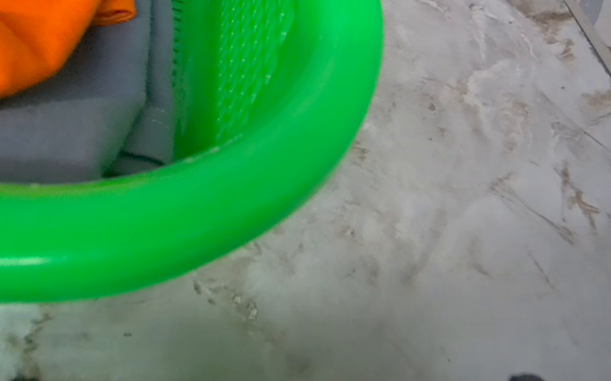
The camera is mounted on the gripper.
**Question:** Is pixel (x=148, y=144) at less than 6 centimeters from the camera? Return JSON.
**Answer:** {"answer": false}

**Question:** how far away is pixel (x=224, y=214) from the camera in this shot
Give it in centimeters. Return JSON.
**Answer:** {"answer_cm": 7.4}

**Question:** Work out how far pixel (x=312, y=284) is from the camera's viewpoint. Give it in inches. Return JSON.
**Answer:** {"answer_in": 7.0}

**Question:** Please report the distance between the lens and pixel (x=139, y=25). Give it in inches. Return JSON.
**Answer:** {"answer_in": 5.8}

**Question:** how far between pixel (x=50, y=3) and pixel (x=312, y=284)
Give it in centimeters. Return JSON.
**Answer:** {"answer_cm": 12.0}

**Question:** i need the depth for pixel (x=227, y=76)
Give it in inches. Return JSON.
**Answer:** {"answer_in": 7.2}

